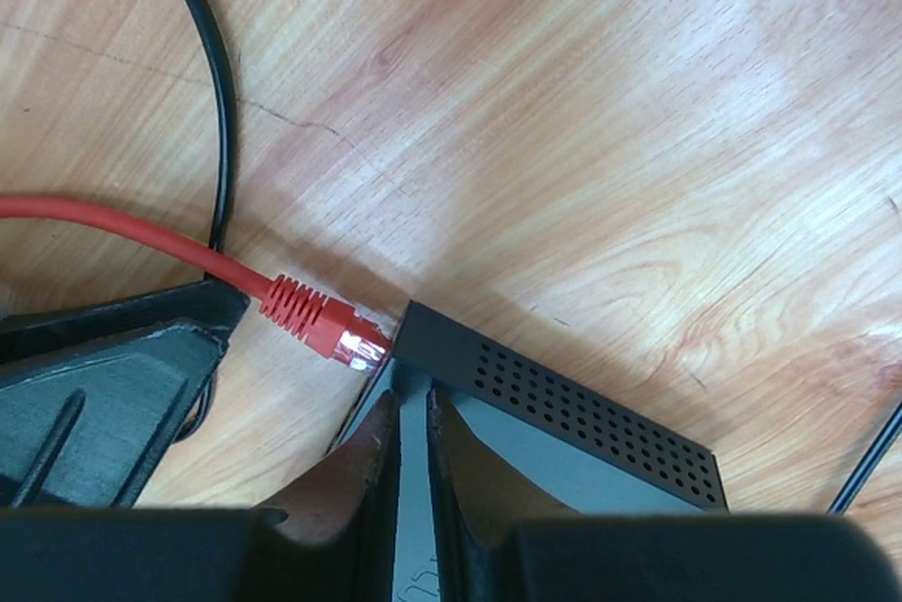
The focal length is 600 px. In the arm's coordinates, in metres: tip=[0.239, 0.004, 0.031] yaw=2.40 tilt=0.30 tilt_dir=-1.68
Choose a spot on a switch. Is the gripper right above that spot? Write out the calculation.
Switch: at (581, 424)
Going straight down, the gripper lands at: (415, 407)
Error right in the image ≈ 0.042 m
Error up in the image ≈ -0.009 m
Image right, in the arm's axes = (cos(yaw), sin(yaw)) = (cos(2.40), sin(2.40)) = (-0.737, 0.675)
Image up, in the arm's axes = (-sin(yaw), cos(yaw)) = (-0.675, -0.737)
Move = error right * image right + error up * image up = 0.042 * (-0.737, 0.675) + (-0.009) * (-0.675, -0.737) = (-0.025, 0.035) m
Target = tip + move = (0.239, 0.004) + (-0.025, 0.035) = (0.214, 0.039) m
Length of the move = sqrt((-0.025)^2 + 0.035^2) = 0.043 m
Lined up (within 0.02 m)? 0.043 >= 0.02, so no
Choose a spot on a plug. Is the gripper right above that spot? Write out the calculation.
Plug: at (320, 321)
Going straight down, the gripper lands at: (415, 407)
Error right in the image ≈ -0.027 m
Error up in the image ≈ 0.015 m
Image right, in the arm's axes = (cos(yaw), sin(yaw)) = (cos(2.40), sin(2.40)) = (-0.737, 0.675)
Image up, in the arm's axes = (-sin(yaw), cos(yaw)) = (-0.675, -0.737)
Move = error right * image right + error up * image up = -0.027 * (-0.737, 0.675) + 0.015 * (-0.675, -0.737) = (0.010, -0.029) m
Target = tip + move = (0.239, 0.004) + (0.010, -0.029) = (0.249, -0.025) m
Length of the move = sqrt(0.010^2 + (-0.029)^2) = 0.031 m
Lined up (within 0.02 m)? 0.031 >= 0.02, so no
